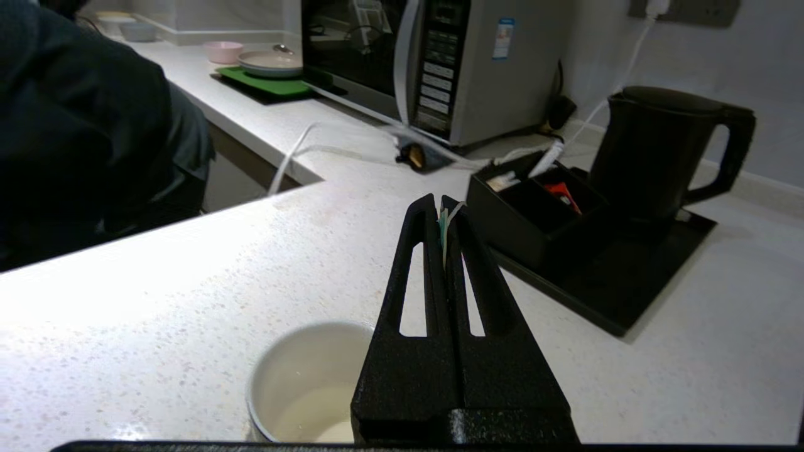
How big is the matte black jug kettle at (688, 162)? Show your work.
True size ~ 17.7 cm
Edges: (602, 141), (737, 175)
Size in pixels = sqrt((737 - 602)**2 + (175 - 141)**2) = 139 px
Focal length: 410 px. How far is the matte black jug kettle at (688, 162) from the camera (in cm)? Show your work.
Depth = focal length * true size / size in pixels = 410 * 17.7 / 139 = 52.2 cm
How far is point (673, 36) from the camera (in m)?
0.730
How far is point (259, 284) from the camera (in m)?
0.416
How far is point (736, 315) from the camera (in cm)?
46.0
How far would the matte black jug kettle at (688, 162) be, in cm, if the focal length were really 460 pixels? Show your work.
Depth = focal length * true size / size in pixels = 460 * 17.7 / 139 = 58.6 cm
